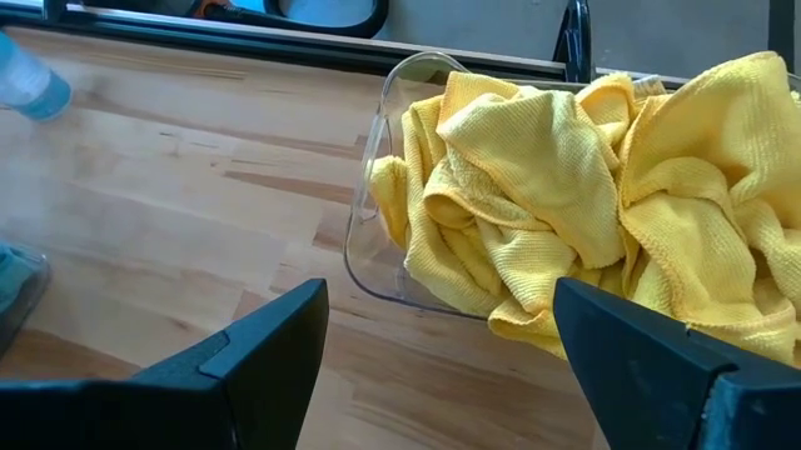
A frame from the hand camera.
[request] Project the fingertip-to-yellow towel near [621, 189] vector onto the approach axis: how long is it?
[reply] 11.0 cm.
[request] Check whether the yellow towel lies right of the TCP. (Y/N)
[reply] Y.
